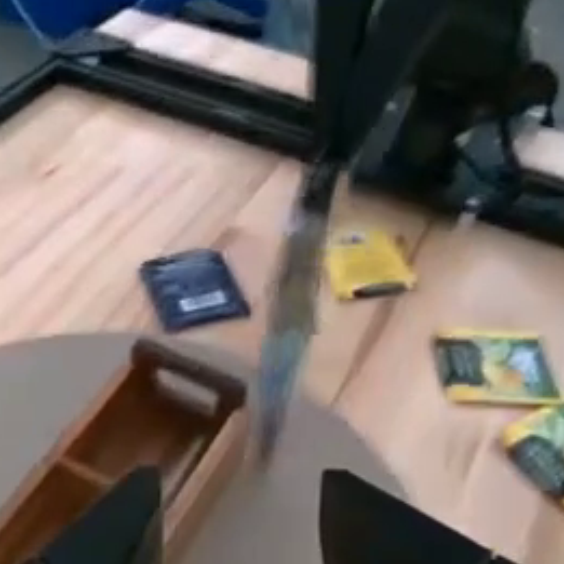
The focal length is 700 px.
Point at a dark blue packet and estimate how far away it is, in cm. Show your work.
Pixel: (191, 284)
Endpoints: (152, 299), (234, 279)
Apparent size = sqrt((234 - 152)^2 + (299 - 279)^2) = 84 px
Physical size: about 6.3 cm
Depth = focal length * physical size / apparent size = 700 * 6.3 / 84 = 52.5 cm
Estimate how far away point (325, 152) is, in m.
0.147
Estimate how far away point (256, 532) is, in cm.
39.1
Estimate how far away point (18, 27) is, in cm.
257.2
